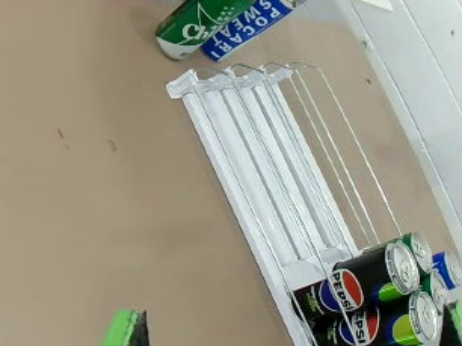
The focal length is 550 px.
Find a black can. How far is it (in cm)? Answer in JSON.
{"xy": [381, 274], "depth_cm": 52.0}
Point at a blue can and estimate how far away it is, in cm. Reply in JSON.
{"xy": [444, 262], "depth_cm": 63.8}
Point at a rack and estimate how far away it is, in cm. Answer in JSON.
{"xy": [296, 173], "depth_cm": 72.3}
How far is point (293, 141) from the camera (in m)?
0.75
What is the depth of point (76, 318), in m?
0.41
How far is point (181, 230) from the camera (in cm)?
53.6
